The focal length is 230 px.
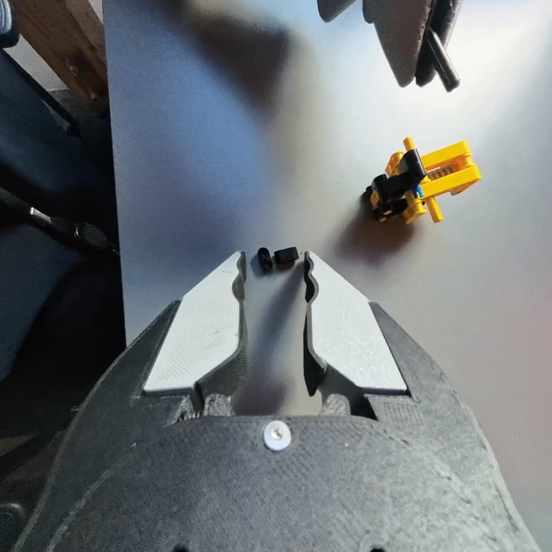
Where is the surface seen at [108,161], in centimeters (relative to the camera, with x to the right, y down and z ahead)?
(-21.8, -14.9, 30.1)

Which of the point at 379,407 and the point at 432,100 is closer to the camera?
the point at 379,407

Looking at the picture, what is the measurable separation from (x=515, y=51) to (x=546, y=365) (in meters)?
0.246

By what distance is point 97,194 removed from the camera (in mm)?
236

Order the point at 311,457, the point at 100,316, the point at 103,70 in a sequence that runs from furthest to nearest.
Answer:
the point at 103,70 → the point at 100,316 → the point at 311,457

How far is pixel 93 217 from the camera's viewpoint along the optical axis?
23.1 centimetres

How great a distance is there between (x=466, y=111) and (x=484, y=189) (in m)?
0.064

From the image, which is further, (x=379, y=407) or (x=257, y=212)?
(x=257, y=212)

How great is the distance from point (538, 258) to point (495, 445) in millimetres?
132

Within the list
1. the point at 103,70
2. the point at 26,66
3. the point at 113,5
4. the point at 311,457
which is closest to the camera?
the point at 311,457

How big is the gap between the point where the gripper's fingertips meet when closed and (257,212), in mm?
33

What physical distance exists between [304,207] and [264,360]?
0.106 m

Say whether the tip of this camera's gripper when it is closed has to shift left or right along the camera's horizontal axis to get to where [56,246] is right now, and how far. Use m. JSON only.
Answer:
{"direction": "left", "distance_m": 0.194}

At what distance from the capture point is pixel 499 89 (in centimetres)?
18.4

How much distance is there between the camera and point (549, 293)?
163mm

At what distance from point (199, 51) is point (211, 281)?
185 millimetres

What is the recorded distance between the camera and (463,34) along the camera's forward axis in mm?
188

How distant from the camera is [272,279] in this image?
15.4cm

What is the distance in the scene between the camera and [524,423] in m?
0.150

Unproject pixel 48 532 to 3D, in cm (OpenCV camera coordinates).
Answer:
(-3.9, 4.4, 4.0)

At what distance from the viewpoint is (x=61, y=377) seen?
23.7 centimetres

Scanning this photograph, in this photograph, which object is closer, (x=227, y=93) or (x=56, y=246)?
(x=227, y=93)

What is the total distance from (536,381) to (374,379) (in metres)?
0.176

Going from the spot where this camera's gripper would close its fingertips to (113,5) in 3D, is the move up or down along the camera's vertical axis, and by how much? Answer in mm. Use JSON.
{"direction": "up", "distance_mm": 189}

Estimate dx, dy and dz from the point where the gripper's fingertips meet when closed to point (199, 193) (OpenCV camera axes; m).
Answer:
(-0.052, -0.042, 0.006)

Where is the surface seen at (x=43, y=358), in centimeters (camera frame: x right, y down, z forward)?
(-21.2, 7.5, 21.1)

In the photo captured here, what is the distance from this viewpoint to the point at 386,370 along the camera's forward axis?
68 millimetres
